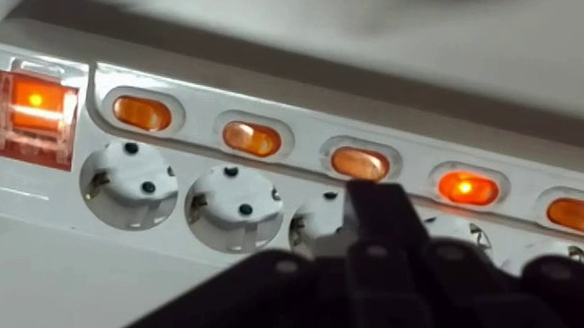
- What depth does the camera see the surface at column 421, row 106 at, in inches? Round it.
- ~11 inches
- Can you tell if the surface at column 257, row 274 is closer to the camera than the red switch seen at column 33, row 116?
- yep
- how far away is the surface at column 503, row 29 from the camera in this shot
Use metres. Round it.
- ~0.26 metres
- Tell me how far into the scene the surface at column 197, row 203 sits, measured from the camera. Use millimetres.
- ~269 millimetres
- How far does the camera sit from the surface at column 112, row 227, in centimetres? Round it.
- ~26 centimetres
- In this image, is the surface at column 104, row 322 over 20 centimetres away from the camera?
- yep
